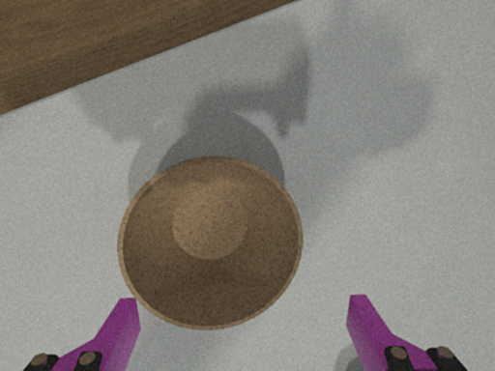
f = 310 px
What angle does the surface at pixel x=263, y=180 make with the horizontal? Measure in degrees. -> 68
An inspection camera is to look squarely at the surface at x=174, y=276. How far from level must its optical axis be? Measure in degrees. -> 32
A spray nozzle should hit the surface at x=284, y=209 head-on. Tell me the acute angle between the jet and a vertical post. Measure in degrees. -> 69
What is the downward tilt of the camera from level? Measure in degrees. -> 75
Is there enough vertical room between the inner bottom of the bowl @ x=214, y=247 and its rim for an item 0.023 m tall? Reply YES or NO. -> YES.
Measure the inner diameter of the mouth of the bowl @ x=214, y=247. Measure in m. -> 0.114
